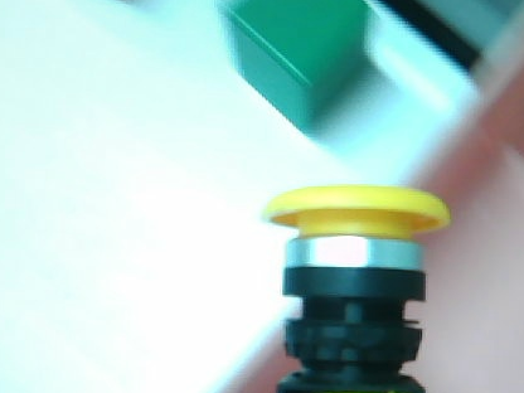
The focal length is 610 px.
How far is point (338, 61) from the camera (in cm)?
28.4
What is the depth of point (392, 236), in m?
0.106
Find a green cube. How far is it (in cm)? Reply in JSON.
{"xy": [299, 47], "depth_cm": 27.3}
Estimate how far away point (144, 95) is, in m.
0.305
